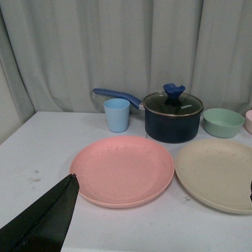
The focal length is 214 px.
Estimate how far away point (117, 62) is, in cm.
62.4
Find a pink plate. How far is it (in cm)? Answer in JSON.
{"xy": [123, 169], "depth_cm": 48.9}
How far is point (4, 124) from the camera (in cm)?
60.8
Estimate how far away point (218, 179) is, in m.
0.458
